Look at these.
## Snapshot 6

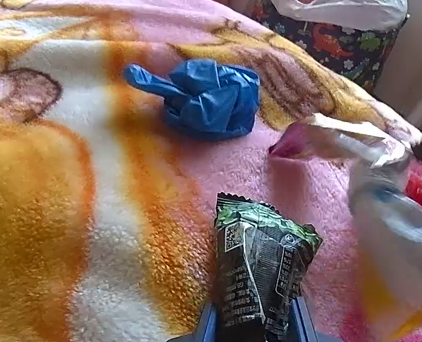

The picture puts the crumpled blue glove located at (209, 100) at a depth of 17.8 centimeters.
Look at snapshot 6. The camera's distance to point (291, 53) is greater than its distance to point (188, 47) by 4.6 centimeters.
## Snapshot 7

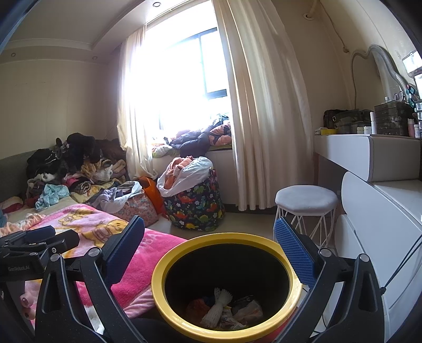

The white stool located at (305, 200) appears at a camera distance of 67.8 centimeters.
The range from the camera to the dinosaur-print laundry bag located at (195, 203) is 125.2 centimeters.
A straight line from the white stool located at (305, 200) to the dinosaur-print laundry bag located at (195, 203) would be 82.4 centimeters long.
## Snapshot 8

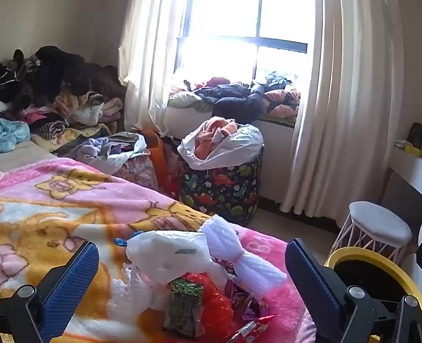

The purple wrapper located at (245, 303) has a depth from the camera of 27.6 centimeters.
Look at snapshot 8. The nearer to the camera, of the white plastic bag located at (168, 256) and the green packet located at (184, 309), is the white plastic bag.
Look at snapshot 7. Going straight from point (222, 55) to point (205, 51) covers 122.5 centimeters.
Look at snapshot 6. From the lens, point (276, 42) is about 31.3 centimeters away.
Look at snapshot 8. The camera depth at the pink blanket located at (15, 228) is 33.5 centimeters.
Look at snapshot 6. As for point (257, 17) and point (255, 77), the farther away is point (257, 17).
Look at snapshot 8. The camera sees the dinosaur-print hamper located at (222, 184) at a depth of 128.2 centimeters.
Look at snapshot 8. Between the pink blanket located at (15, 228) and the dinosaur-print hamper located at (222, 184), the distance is 105.7 centimeters.
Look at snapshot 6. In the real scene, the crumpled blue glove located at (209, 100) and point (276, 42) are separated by 17.5 centimeters, point to point.
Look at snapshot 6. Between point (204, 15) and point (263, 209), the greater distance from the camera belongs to point (204, 15).
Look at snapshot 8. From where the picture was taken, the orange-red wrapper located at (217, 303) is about 23.3 centimeters away.
